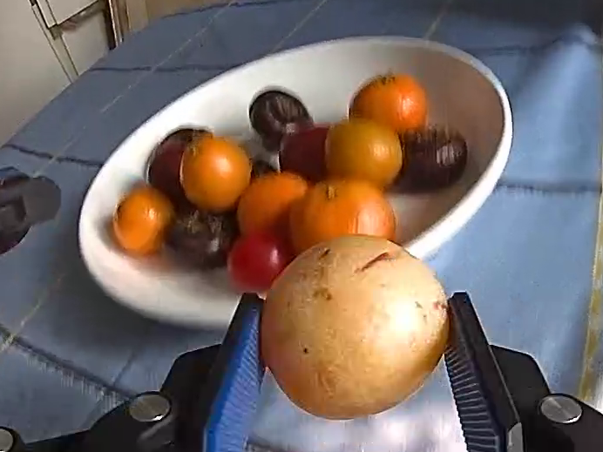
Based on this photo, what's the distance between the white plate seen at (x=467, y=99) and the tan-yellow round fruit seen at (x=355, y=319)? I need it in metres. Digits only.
0.233
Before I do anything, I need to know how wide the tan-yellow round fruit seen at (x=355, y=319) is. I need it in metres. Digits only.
0.038
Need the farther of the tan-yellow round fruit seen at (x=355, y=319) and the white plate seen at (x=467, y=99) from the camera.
white plate
